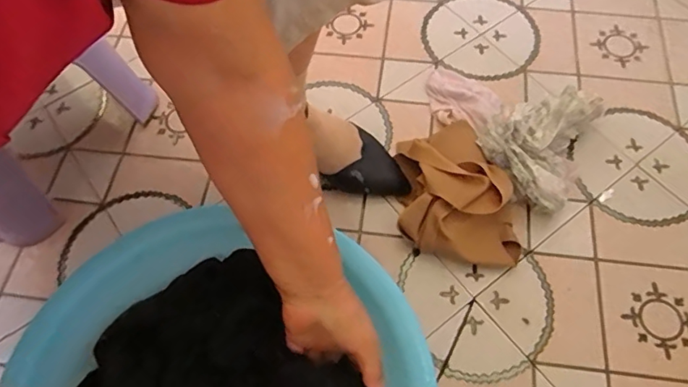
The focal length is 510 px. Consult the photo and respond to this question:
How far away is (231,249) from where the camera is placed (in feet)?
1.845

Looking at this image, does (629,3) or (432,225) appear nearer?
(432,225)

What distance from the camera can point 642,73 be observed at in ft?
2.412

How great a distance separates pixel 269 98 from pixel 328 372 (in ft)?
0.905

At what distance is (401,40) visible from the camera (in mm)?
783

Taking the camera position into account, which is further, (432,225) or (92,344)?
(432,225)

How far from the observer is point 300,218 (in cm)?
40.5

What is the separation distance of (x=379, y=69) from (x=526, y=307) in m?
0.402

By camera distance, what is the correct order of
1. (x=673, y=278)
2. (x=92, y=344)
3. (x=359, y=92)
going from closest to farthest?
(x=92, y=344) → (x=673, y=278) → (x=359, y=92)

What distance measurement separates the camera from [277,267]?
42.4 centimetres

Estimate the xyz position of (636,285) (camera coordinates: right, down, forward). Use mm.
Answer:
(343, 108, 588)

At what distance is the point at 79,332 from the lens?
1.671ft

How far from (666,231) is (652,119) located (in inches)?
6.72

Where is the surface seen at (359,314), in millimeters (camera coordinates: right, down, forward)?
(14, 107, 448)

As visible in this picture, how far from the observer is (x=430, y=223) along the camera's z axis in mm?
589

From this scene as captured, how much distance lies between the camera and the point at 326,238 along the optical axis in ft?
1.397

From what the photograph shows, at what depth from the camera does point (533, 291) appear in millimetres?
592

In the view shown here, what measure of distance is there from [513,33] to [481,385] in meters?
0.524

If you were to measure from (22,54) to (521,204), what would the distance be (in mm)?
560

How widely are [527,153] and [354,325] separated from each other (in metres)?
0.309

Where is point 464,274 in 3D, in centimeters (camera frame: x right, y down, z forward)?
(14.4, 9.7, 60.5)

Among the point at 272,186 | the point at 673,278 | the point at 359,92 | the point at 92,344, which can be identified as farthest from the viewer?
the point at 359,92
